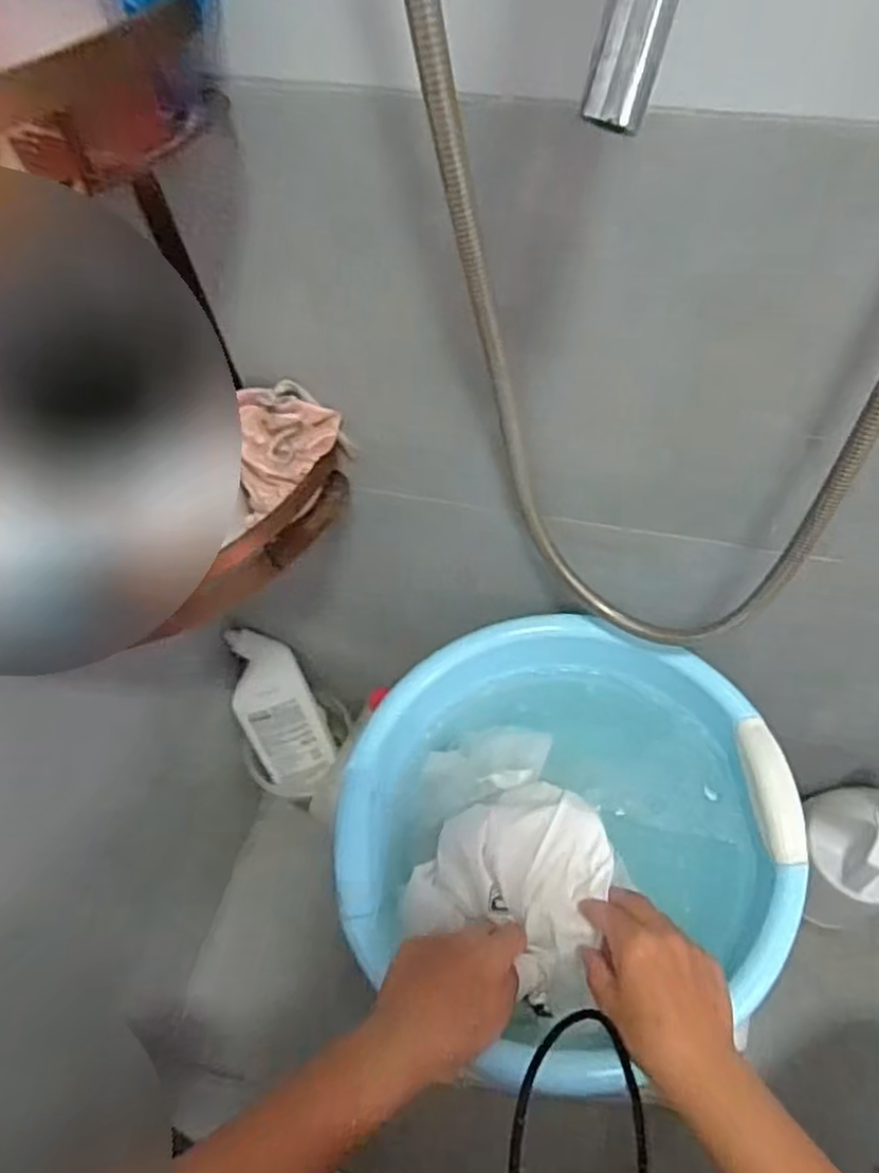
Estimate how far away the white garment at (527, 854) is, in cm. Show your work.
Endpoints: (538, 731), (540, 1018)
Actual size ≈ 23.0 cm
Size in the image = √((540 − 538)² + (1018 − 731)²) = 287 px
Focal length ≈ 760 px
Depth = focal length × actual size / size in the image = 760 × 23.0 / 287 = 60.9 cm
